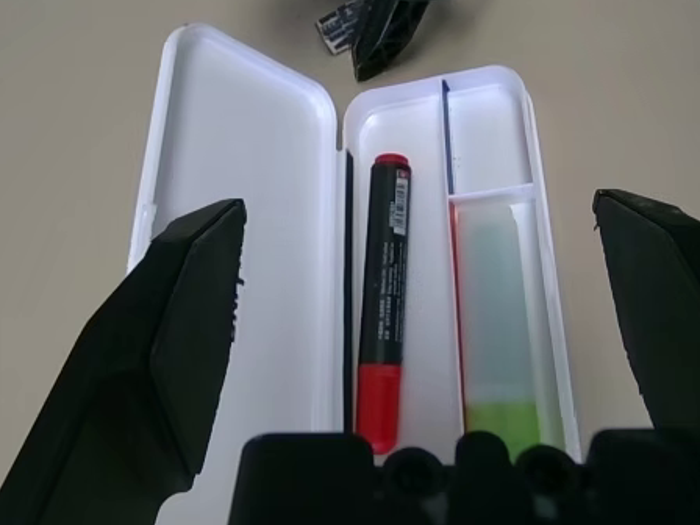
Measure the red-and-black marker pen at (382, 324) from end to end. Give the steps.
True span ≈ 12.4 cm
Opposite edges: (375, 452), (392, 154)
Span in pixels = √((392 - 375)² + (452 - 154)²) = 298 px
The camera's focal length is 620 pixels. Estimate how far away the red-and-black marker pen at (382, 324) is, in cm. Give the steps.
Distance from the camera = focal length × true span / span in pixels = 620 × 12.4 / 298 = 25.8 cm
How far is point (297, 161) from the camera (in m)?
0.276
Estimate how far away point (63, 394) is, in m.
0.075
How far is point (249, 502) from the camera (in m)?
0.061
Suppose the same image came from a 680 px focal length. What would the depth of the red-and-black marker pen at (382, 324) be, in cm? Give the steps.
Distance from the camera = focal length × true span / span in pixels = 680 × 12.4 / 298 = 28.3 cm
